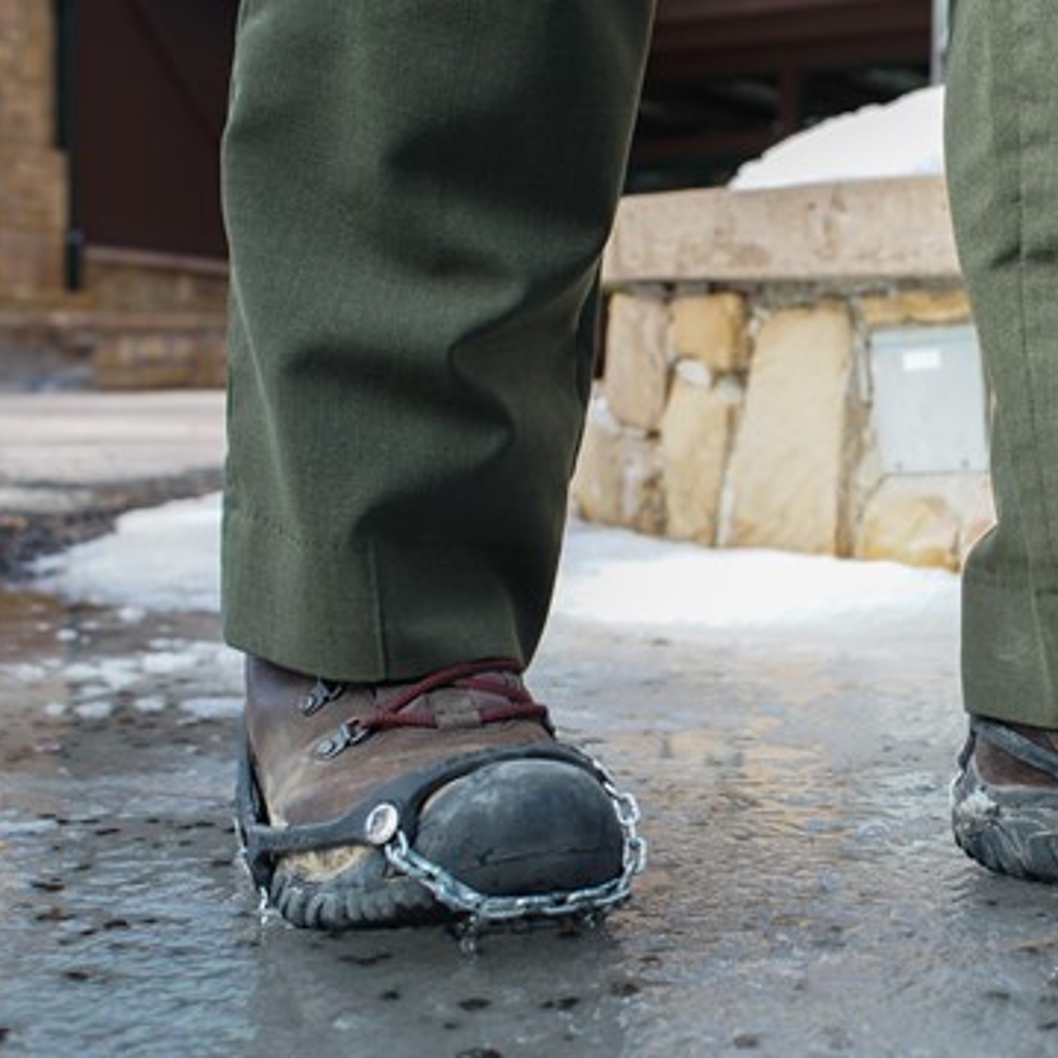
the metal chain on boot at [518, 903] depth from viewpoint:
1.18 m
